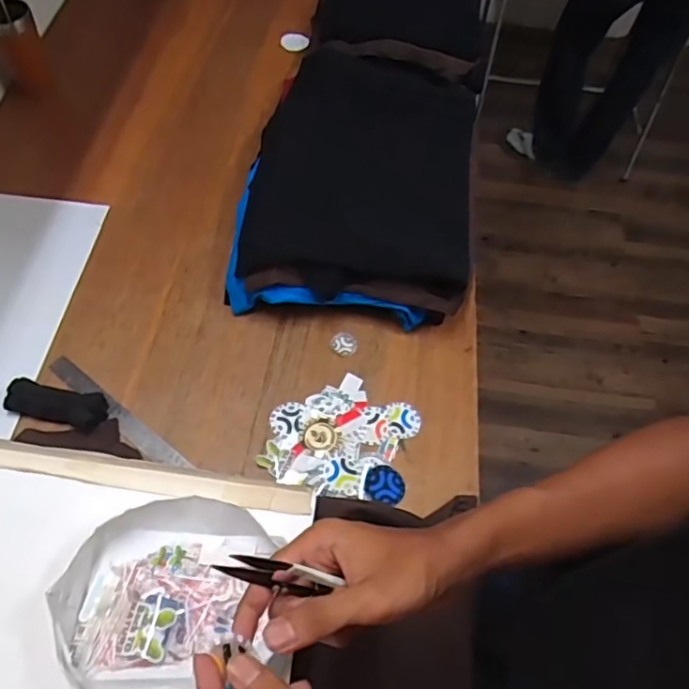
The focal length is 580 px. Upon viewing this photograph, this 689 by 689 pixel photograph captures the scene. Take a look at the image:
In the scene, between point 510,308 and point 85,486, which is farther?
point 510,308

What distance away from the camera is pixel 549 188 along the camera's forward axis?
2.13 m

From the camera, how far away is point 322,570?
36.1 cm

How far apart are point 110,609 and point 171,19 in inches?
44.61

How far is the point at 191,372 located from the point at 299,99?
26.98 inches

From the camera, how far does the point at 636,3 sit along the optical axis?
6.129 feet

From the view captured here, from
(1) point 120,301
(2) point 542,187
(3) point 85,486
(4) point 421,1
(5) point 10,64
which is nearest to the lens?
(3) point 85,486

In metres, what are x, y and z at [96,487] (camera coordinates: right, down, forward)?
(-0.240, 0.138, 0.559)

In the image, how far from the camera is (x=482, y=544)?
37.6 cm

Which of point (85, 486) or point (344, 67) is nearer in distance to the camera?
point (85, 486)

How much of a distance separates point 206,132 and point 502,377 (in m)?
1.09

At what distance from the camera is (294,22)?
121.9cm

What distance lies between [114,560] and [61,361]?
0.38m

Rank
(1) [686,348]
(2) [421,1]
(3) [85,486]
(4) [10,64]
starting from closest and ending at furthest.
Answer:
(3) [85,486], (4) [10,64], (2) [421,1], (1) [686,348]

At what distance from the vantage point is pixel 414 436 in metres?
0.78

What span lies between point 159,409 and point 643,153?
7.388 feet

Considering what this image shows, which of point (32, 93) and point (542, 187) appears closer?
point (32, 93)

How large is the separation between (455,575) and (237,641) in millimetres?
137

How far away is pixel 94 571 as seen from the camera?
51.9 cm

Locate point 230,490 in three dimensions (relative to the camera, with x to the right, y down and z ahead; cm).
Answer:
(-11.3, 14.5, 57.5)

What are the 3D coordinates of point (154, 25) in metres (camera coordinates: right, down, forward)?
(-0.387, -0.648, 1.178)

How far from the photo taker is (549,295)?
190.2cm

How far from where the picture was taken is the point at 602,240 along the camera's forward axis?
6.859 feet
